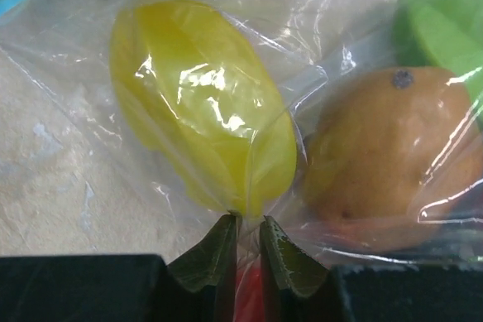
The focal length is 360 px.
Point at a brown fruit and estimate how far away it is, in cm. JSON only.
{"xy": [397, 157], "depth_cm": 12.5}
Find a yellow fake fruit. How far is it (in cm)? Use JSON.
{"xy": [207, 116], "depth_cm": 11.7}
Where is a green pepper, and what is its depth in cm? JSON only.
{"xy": [477, 29], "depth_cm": 14.2}
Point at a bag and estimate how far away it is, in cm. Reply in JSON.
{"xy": [326, 46], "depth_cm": 17.2}
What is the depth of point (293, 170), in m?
0.14
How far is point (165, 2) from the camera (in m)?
0.13
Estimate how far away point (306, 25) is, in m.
0.17
